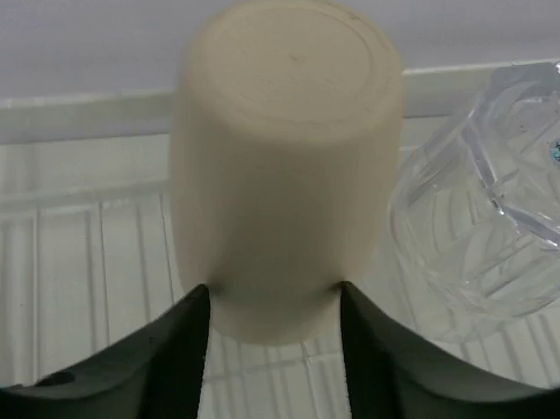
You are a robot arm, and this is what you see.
Prompt: At what distance from the camera does the beige cup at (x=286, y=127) appear? In centimetres, please.
Response: The distance between the camera and the beige cup comes out to 9.8 centimeters.

Prompt: Exercise: find the lateral displacement from the fingertips to the beige cup. In centimetres, please.
Response: The left/right gap between the gripper fingers and the beige cup measures 0.4 centimeters right.

